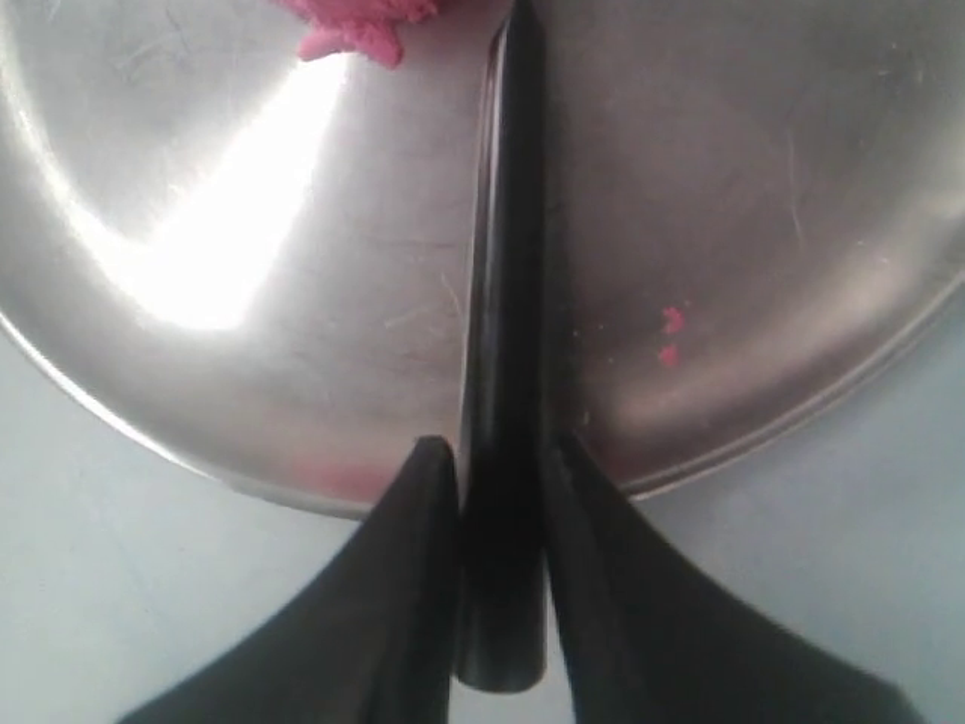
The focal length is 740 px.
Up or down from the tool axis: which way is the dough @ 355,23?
Shift up.

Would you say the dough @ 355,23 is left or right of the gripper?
I'm going with left.

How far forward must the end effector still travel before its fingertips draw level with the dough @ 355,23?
Roughly 6.1 centimeters ahead of the tips.

